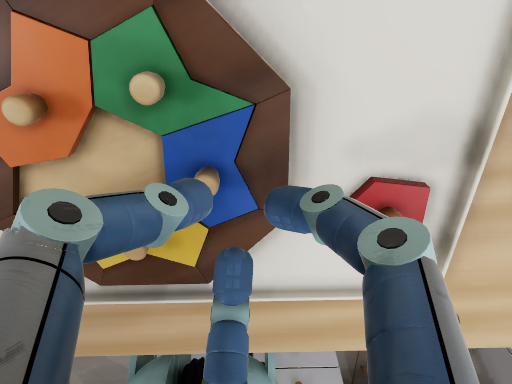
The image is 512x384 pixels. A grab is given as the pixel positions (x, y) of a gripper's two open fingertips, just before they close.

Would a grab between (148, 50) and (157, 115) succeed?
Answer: Yes

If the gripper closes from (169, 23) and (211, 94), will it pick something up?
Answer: No

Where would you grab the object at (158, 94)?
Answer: [[129, 50], [174, 116]]

